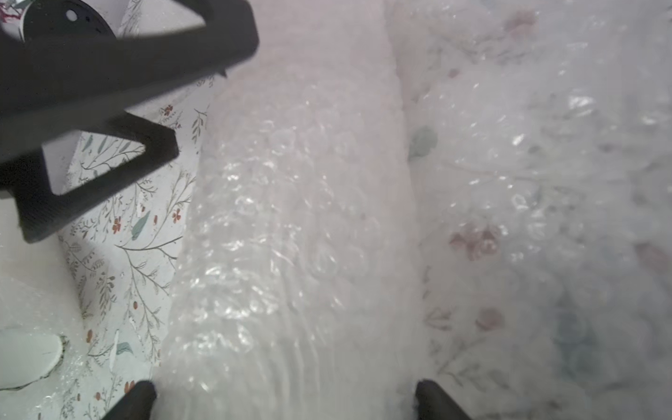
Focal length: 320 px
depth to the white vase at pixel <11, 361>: 23.2 centimeters.
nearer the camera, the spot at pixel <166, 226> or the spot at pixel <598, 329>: The spot at pixel <598, 329>.
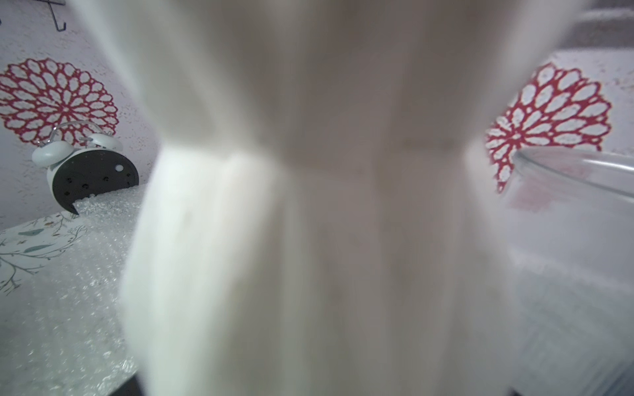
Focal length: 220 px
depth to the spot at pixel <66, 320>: 24.0 centimeters.
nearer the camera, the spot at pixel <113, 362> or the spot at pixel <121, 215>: The spot at pixel <113, 362>.
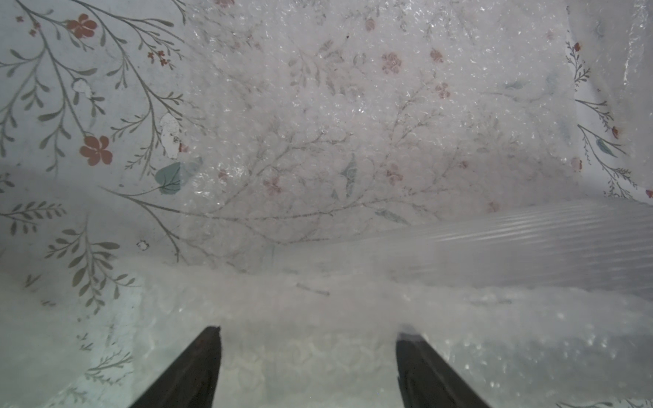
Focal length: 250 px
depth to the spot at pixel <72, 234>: 14.2 centimeters.
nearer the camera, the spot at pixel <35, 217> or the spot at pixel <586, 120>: The spot at pixel <35, 217>.
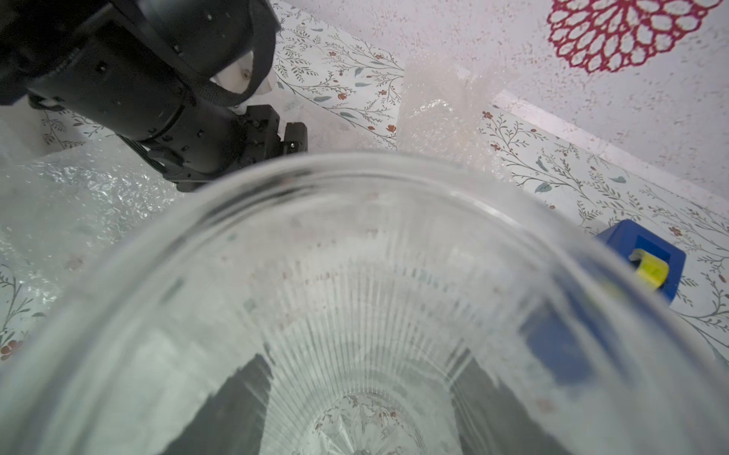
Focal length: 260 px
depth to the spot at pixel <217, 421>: 8.7 centimeters.
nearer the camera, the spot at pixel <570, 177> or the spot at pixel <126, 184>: The spot at pixel <126, 184>.
